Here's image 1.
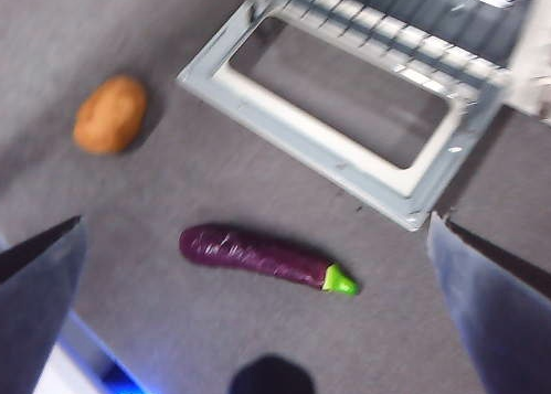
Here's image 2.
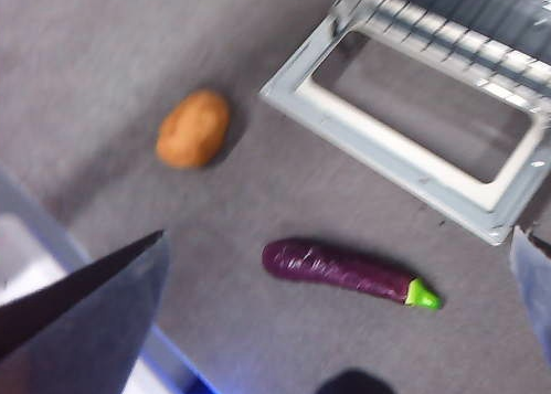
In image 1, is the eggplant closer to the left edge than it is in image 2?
Yes

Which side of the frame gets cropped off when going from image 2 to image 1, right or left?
Left

